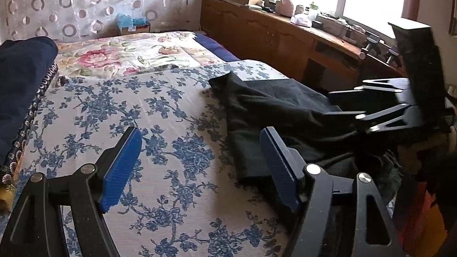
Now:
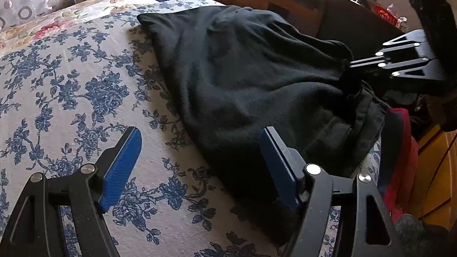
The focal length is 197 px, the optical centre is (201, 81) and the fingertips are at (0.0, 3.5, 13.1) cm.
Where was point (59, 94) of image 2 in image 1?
[146, 148]
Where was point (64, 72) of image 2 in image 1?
[146, 125]
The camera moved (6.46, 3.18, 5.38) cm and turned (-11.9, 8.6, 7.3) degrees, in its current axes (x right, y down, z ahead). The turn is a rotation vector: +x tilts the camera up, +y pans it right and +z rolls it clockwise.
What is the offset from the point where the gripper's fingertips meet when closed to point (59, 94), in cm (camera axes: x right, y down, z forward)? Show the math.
Same point in image 1: (146, 148)
Lens distortion: too large to triangulate
Estimated depth ≈ 18.1 cm
Right of the camera ≈ -16.1 cm
Down from the camera ≈ 1.5 cm
Offset = (right, down, depth) - fingertips = (-16.1, 1.5, 18.1) - (0.0, 3.5, 13.1) = (-16.1, -2.0, 5.0) cm
Between the fingers? no
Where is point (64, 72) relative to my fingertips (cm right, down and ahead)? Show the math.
Same point in image 1: (146, 125)
Lens distortion: too large to triangulate
Estimated depth ≈ 20.9 cm
Right of the camera ≈ -17.7 cm
Down from the camera ≈ -1.1 cm
Offset = (right, down, depth) - fingertips = (-17.7, -1.1, 20.9) - (0.0, 3.5, 13.1) = (-17.7, -4.6, 7.8) cm
Between the fingers? no
